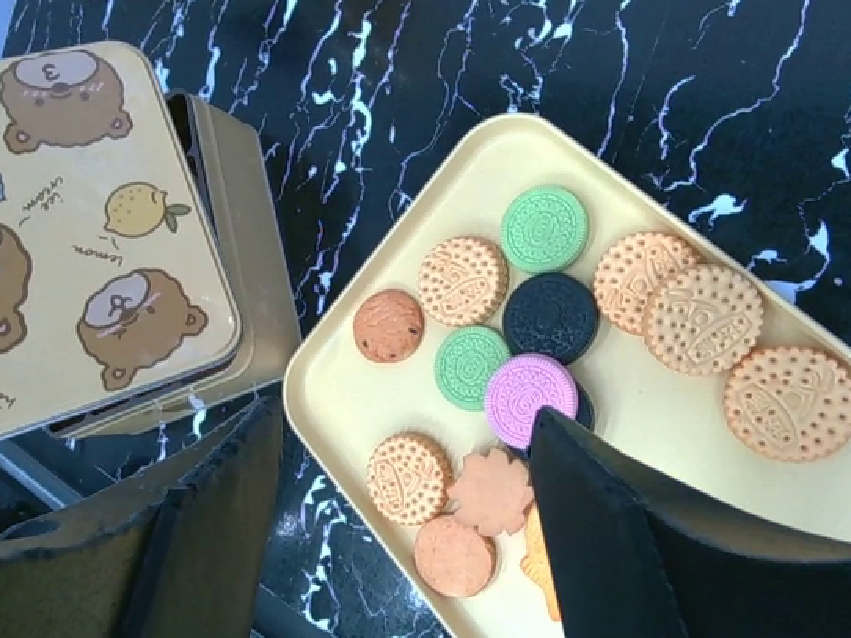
Q1. If a loop walks image rows from top to bottom, which of the orange cookie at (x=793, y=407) or the lid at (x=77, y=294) does it hit last?
[A] the lid
[B] the orange cookie
A1. B

Q2. Hooking the lid and towing it leftward across the picture would take it which way, away from the centre or toward the centre?
[A] toward the centre
[B] away from the centre
A2. B

Q3. If the robot's rightward approach in the camera view was meant to end in line with the orange cookie, which error did it make, stopped short or overshot?
[A] overshot
[B] stopped short
A3. B

Q4. Where should a robot be, left or right of the lid, to push it away from the side edge of the picture it's nearest?
[A] right
[B] left
A4. B

Q5. If something struck the orange cookie on its right as seen in the photo, would the orange cookie move toward the middle or the edge of the frame?
[A] the edge
[B] the middle
A5. B

